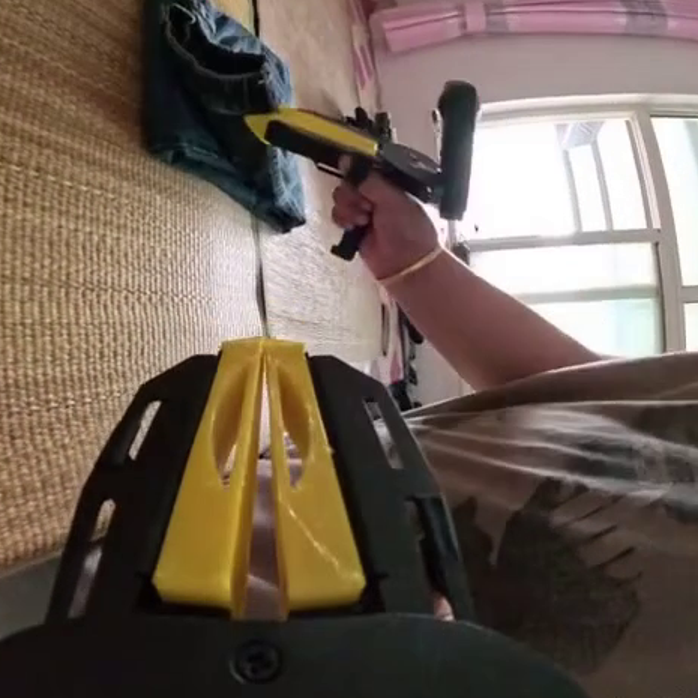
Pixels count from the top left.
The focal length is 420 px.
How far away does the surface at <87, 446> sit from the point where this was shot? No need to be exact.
27 centimetres
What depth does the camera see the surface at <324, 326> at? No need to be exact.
88 centimetres
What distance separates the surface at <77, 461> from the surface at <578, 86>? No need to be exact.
266 centimetres
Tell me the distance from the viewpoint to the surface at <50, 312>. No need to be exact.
25 centimetres
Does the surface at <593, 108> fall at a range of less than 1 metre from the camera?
no
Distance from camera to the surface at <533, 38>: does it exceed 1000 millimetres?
yes
